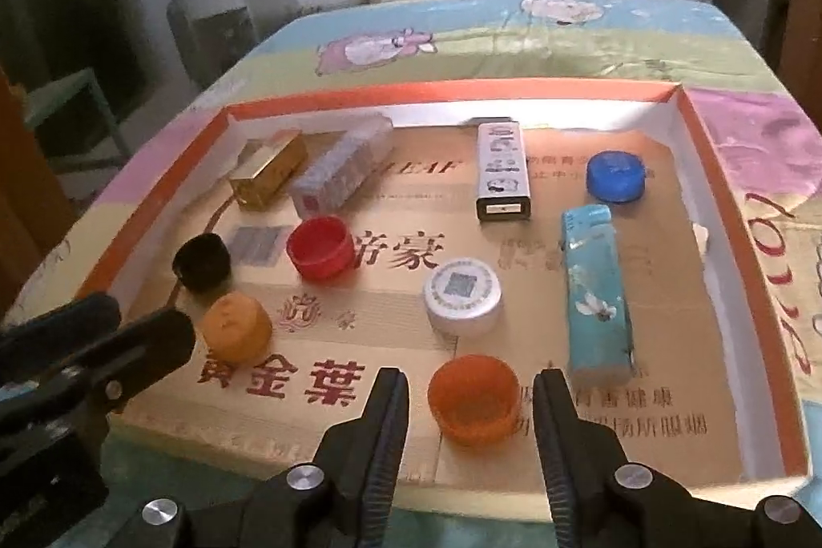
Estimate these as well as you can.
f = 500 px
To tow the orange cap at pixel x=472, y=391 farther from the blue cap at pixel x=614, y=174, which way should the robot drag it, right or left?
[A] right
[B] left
[B]
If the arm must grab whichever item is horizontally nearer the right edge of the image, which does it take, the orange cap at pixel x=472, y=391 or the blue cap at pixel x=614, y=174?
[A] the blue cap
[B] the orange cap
[A]
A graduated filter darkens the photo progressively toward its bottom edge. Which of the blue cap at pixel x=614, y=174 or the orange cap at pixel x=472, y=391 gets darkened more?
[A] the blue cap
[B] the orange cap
[B]
